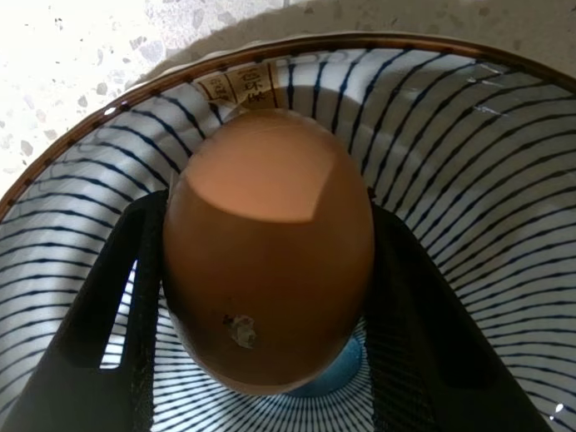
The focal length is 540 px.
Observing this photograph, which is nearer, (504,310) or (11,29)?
(11,29)

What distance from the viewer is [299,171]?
9.9cm

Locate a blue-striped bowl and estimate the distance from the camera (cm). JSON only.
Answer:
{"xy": [549, 234], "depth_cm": 14.3}

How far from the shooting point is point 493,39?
128 mm

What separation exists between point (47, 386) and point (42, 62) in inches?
3.19

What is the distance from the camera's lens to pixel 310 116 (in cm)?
13.0

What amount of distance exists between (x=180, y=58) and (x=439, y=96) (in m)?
0.059

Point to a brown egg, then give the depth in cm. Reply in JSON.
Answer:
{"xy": [269, 250], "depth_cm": 9.4}

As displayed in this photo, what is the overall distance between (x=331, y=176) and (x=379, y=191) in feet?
0.132

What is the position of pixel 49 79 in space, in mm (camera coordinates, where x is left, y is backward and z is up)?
(56, -122, 32)

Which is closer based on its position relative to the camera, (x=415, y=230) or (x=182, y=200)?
(x=182, y=200)

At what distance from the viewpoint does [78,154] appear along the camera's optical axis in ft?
0.419

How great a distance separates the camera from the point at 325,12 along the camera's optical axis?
0.400 feet

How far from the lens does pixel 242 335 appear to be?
99mm

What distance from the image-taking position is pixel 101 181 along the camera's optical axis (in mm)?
133

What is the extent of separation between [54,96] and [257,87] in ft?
0.159

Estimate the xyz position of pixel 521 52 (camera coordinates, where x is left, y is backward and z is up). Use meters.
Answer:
(-0.051, -0.130, 0.036)

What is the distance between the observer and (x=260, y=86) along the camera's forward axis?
0.408 feet

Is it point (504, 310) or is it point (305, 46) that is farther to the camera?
point (504, 310)
